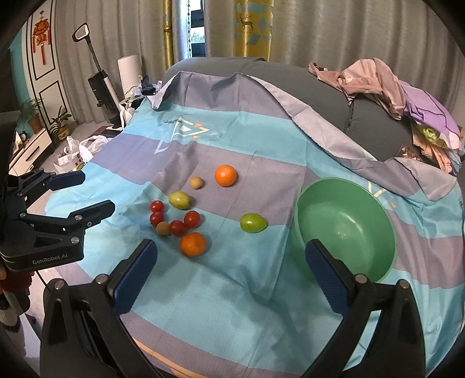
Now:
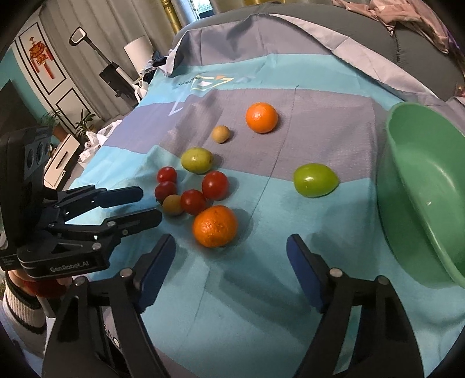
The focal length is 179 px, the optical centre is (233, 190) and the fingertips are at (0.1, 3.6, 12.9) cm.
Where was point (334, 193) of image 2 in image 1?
[263, 231]
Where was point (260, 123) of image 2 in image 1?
[224, 180]
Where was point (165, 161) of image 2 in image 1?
[155, 195]
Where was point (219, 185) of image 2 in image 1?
[195, 220]
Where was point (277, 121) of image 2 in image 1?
[235, 179]
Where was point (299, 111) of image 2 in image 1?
[252, 173]
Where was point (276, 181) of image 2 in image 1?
[229, 220]
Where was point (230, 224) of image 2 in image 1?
[203, 244]
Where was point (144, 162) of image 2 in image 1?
[140, 193]
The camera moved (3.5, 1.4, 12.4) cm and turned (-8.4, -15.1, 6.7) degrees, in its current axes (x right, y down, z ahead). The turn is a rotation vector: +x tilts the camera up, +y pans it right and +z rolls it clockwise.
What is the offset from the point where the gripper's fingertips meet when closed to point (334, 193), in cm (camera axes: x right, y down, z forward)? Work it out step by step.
Match in image 1: (263, 231)
Lens distortion: too large to triangulate
Estimated depth ≈ 15.4 cm
Right of the camera ≈ 9.8 cm
Down from the camera ≈ 0.3 cm
Offset = (right, down, depth) − fingertips = (9.8, 0.3, 15.4) − (0.1, 3.6, 12.9) = (9.7, -3.3, 2.5) cm
Between the fingers? no
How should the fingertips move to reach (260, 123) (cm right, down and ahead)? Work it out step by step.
Match in image 1: (224, 180)
Lens distortion: too large to triangulate
Estimated depth ≈ 22.5 cm
Right of the camera ≈ 3.6 cm
Down from the camera ≈ -8.9 cm
Offset = (right, down, depth) − fingertips = (3.6, -8.9, 22.5) − (0.1, 3.6, 12.9) = (3.5, -12.5, 9.6) cm
Between the fingers? no
